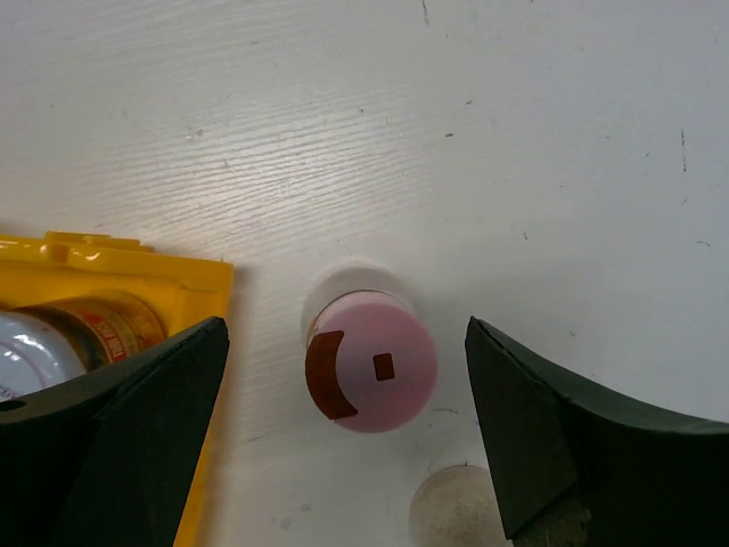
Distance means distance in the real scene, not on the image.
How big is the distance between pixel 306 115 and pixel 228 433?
188 millimetres

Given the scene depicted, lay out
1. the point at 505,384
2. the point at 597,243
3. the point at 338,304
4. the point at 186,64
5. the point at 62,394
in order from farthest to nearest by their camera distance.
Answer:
the point at 597,243 → the point at 186,64 → the point at 338,304 → the point at 505,384 → the point at 62,394

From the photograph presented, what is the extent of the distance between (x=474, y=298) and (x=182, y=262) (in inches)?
6.31

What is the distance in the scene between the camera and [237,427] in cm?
26.0

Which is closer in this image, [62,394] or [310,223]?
[62,394]

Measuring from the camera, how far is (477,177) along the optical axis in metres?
0.258

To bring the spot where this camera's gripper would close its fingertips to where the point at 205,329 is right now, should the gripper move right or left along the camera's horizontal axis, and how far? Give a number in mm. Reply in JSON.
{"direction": "left", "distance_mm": 41}

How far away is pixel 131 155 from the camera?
24.5 cm

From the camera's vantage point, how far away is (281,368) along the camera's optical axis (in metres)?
0.259

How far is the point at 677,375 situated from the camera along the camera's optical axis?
274mm

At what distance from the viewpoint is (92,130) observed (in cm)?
24.3

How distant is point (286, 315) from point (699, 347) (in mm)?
254

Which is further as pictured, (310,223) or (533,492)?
(310,223)

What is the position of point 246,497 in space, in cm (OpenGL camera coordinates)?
(-7.0, -12.9, -26.4)

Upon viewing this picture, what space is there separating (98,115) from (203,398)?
0.643 feet

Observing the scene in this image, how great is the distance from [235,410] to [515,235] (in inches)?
7.61

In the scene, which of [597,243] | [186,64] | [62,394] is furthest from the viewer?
[597,243]

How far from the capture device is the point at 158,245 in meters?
0.250

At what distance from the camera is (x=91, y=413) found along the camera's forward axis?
77 mm

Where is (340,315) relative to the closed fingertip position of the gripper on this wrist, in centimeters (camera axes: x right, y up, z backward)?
(-0.2, 0.5, -0.3)

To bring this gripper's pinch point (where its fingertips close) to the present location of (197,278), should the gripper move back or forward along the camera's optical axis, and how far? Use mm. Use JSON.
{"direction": "forward", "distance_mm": 61}

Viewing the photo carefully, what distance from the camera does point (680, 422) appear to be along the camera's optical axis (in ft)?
0.222

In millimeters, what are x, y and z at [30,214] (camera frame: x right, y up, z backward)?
(-185, 36, -244)

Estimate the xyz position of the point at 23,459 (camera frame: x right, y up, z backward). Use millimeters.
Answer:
(-48, -25, -62)

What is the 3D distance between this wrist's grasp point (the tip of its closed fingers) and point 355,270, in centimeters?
11.0

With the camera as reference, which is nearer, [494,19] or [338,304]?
[338,304]

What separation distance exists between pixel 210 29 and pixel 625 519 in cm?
27.7
